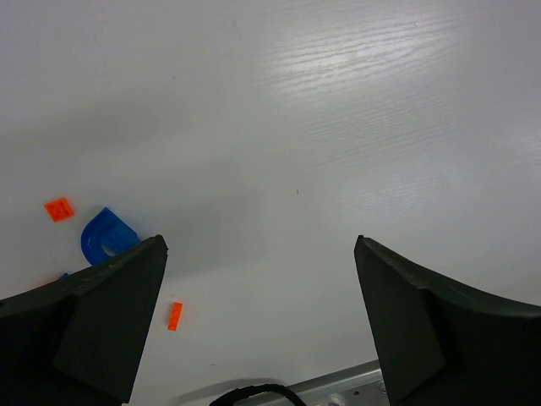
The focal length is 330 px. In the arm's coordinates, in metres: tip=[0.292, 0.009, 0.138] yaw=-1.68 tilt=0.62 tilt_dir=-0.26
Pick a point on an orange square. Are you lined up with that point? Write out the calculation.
Orange square: pixel (59, 208)
Where the gripper would land if lowered straight down: (247, 185)
Offset right in the image ≈ -0.149 m
Offset up in the image ≈ -0.013 m
Image right, in the arm's axes = (cos(yaw), sin(yaw)) = (cos(-1.68), sin(-1.68)) = (-0.109, -0.994)
Image up, in the arm's axes = (-sin(yaw), cos(yaw)) = (0.994, -0.109)
Move = offset right × image right + offset up × image up = -0.149 × (-0.109, -0.994) + (-0.013) × (0.994, -0.109) = (0.003, 0.150) m
New position = tip + move = (0.292, 0.009) + (0.003, 0.150) = (0.295, 0.159) m
Distance to move = √(0.003² + 0.150²) = 0.150 m
Lined up (within 0.02 m)? 0.150 ≥ 0.02, so no
